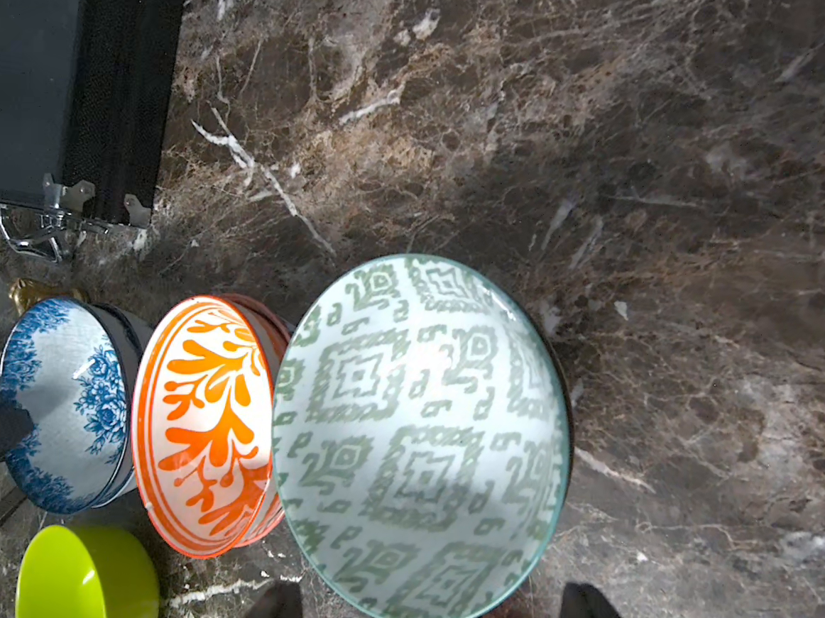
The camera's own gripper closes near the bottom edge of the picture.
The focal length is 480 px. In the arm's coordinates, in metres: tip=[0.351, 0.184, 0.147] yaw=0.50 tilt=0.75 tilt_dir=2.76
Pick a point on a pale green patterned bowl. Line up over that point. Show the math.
Pale green patterned bowl: pixel (424, 435)
Where the gripper would land: (529, 522)
Error right in the image ≈ -0.062 m
Error up in the image ≈ 0.017 m
Image right, in the arm's axes = (cos(yaw), sin(yaw)) = (cos(0.50), sin(0.50)) = (0.878, 0.479)
Image up, in the arm's axes = (-sin(yaw), cos(yaw)) = (-0.479, 0.878)
Move = error right × image right + error up × image up = -0.062 × (0.878, 0.479) + 0.017 × (-0.479, 0.878) = (-0.063, -0.015) m
Goal = tip + move = (0.351, 0.184) + (-0.063, -0.015) = (0.288, 0.169) m
Length of the move = √((-0.063)² + (-0.015)²) = 0.065 m
Lined up before the move (within 0.02 m)? 0.065 ≥ 0.02, so no
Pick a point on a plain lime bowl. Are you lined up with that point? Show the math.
Plain lime bowl: pixel (73, 597)
Where the gripper would land: (529, 522)
Error right in the image ≈ -0.362 m
Error up in the image ≈ -0.113 m
Image right, in the arm's axes = (cos(yaw), sin(yaw)) = (cos(0.50), sin(0.50)) = (0.878, 0.479)
Image up, in the arm's axes = (-sin(yaw), cos(yaw)) = (-0.479, 0.878)
Move = error right × image right + error up × image up = -0.362 × (0.878, 0.479) + (-0.113) × (-0.479, 0.878) = (-0.264, -0.273) m
Goal = tip + move = (0.351, 0.184) + (-0.264, -0.273) = (0.087, -0.089) m
Length of the move = √((-0.264)² + (-0.273)²) = 0.380 m
Lined up (within 0.02 m)? 0.380 ≥ 0.02, so no
